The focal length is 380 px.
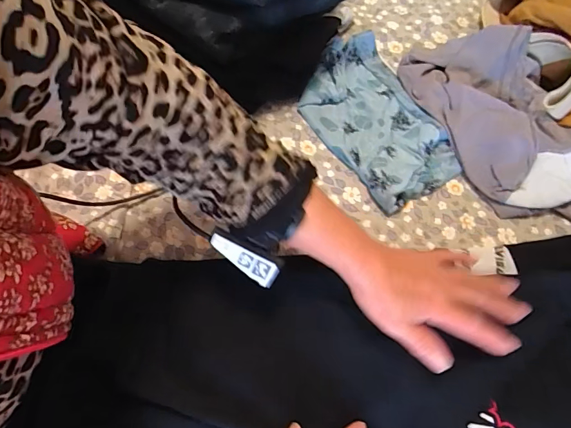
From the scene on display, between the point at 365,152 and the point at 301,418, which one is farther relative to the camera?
the point at 365,152

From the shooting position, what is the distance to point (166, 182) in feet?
1.04

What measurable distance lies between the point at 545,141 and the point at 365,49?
26.4cm

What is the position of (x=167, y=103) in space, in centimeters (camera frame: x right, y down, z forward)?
(-8.0, -7.5, 25.9)

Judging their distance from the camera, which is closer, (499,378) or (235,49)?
(499,378)

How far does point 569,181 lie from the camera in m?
0.46

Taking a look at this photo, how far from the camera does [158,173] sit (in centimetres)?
30.7

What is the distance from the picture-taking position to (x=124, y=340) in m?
0.37

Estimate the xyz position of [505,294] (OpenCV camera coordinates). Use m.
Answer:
(0.210, 0.077, 0.364)

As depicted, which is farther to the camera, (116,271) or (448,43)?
(448,43)

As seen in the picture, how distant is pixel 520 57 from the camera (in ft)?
1.65

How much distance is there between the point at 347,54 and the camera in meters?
0.55

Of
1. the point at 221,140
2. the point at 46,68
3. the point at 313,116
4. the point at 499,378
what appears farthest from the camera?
the point at 313,116

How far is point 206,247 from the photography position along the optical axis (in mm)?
441

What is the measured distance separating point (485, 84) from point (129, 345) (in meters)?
0.54

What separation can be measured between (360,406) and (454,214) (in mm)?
249

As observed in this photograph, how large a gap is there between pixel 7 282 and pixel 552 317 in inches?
17.10

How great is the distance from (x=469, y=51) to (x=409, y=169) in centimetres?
21.1

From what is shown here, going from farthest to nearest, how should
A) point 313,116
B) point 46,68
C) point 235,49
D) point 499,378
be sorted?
point 313,116, point 235,49, point 499,378, point 46,68

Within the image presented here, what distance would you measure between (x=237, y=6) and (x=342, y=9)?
20.9 centimetres

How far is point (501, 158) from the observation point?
18.54 inches

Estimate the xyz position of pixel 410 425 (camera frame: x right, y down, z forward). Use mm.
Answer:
(119, 201, 364)

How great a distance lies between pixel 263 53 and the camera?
1.518ft
